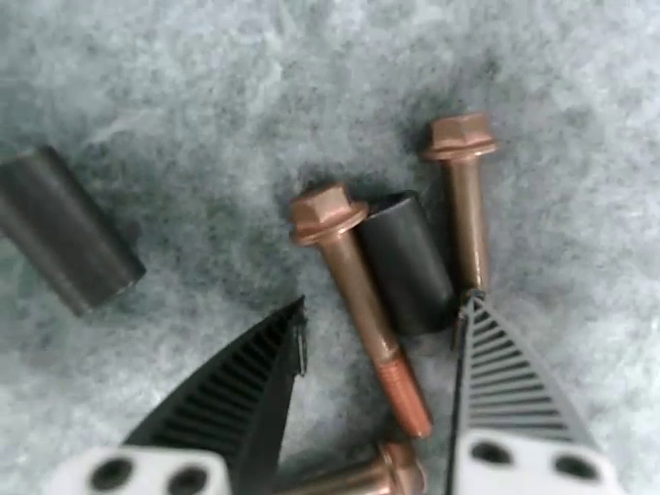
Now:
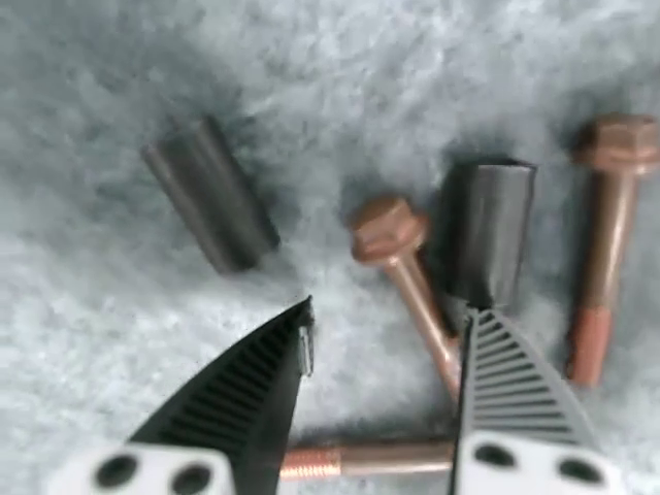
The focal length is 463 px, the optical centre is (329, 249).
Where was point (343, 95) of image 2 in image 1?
[194, 115]
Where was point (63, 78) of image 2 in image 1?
out of view
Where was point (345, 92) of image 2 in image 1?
[196, 112]
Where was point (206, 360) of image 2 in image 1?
[82, 428]
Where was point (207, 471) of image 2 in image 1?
on the gripper
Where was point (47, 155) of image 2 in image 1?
out of view
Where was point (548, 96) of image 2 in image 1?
[389, 99]
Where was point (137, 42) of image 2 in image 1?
out of view
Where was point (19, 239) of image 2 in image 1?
out of view
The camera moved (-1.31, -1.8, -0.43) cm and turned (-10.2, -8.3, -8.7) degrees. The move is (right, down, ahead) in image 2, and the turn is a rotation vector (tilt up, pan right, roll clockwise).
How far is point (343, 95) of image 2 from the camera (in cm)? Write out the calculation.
In image 1: (194, 115)
Lens distortion: small
With the camera's turn undone = (194, 115) rotated by (10.2, 8.3, 8.7) degrees = (286, 10)
Shift in y = 10 - 95 = -85 px
Pixels from centre = 10 - 249 = -239 px
Depth = (focal length * move down - pixels from centre * move ahead) / shift = (463 * (-1.8) - (-239) * (-0.43)) / (-85) = (-833.4 - 102.77) / (-85) = -936.17 / (-85) = 11.0 cm
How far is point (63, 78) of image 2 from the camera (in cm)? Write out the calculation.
In image 1: out of view, so can't triangulate
Depth by eye ≈ 10.9 cm
